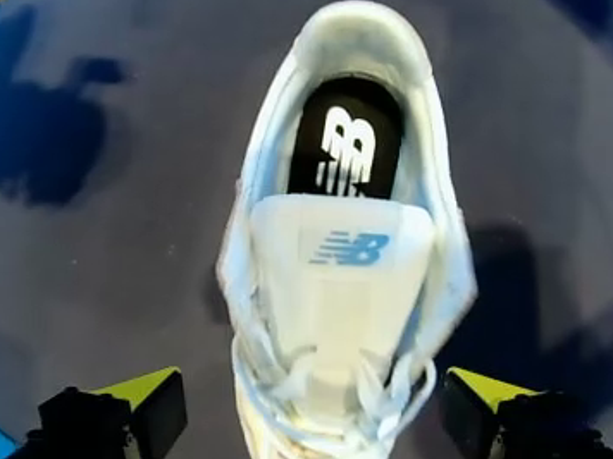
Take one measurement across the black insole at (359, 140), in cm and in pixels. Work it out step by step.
True size ≈ 4.5 cm
Edge pixels: (298, 129), (398, 148)
Size in pixels = √((398 - 298)² + (148 - 129)²) = 102 px
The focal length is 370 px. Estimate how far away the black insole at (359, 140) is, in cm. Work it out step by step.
Depth = focal length · true size / size in pixels = 370 · 4.5 / 102 = 16.3 cm
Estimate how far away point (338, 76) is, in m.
0.150
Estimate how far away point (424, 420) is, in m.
0.233
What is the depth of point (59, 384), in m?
0.253
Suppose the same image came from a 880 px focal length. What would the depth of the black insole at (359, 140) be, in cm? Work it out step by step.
Depth = focal length · true size / size in pixels = 880 · 4.5 / 102 = 38.8 cm
